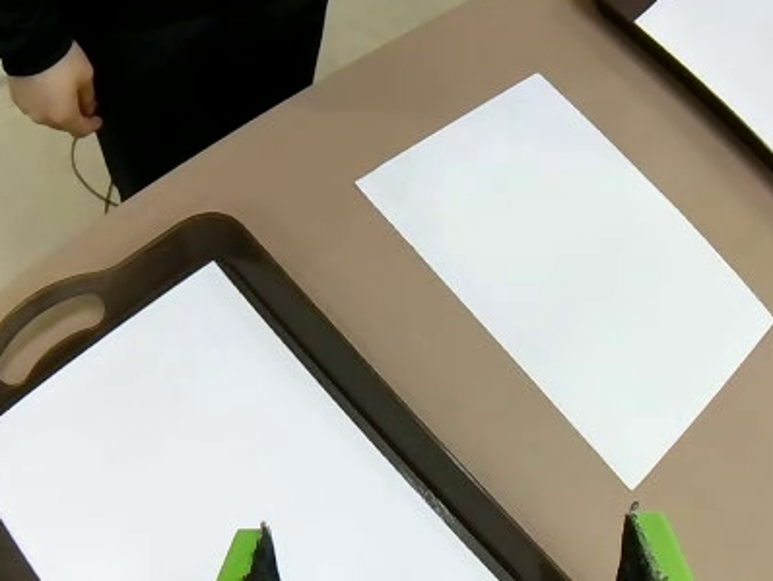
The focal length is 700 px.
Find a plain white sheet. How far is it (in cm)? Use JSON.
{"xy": [614, 306], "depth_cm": 51.3}
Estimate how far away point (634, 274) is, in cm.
52.7
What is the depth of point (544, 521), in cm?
44.4
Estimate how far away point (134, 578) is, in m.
0.375
